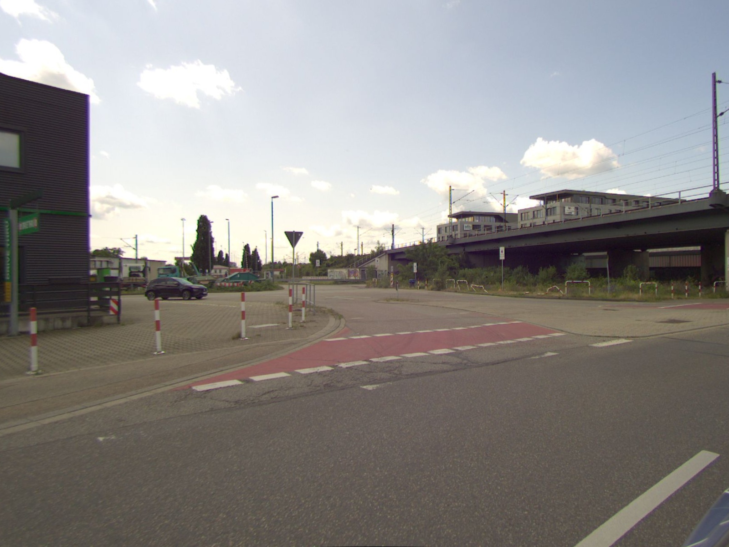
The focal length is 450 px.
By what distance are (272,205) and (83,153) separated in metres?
36.1

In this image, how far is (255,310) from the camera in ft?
58.2

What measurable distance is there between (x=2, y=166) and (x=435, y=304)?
18.1 meters

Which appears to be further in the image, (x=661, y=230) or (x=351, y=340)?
(x=661, y=230)

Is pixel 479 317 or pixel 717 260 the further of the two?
pixel 717 260

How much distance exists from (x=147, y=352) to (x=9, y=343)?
4023 mm

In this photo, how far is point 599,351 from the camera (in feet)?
27.5

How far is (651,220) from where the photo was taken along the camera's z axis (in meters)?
39.0

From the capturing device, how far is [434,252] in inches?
2185

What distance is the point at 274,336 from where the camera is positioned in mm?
10444

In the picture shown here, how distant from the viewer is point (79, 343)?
1037 centimetres

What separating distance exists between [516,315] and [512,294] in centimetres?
1643

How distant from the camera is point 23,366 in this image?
8.10 m

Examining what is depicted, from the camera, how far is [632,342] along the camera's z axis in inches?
373

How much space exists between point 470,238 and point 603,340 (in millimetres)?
58186

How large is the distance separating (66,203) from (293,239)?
27.7 ft

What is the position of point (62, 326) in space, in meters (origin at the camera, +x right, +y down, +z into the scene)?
(-8.26, 1.40, 12.61)

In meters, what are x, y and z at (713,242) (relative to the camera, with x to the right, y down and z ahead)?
(41.26, -3.56, 52.37)

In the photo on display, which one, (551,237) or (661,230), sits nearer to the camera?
(661,230)

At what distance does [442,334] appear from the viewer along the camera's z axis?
10.7 meters

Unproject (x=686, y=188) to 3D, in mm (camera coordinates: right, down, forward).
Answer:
(24484, -6204, 33633)

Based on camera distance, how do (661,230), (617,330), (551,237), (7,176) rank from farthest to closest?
(551,237) > (661,230) > (7,176) > (617,330)

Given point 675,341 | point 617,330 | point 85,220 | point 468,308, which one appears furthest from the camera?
point 468,308
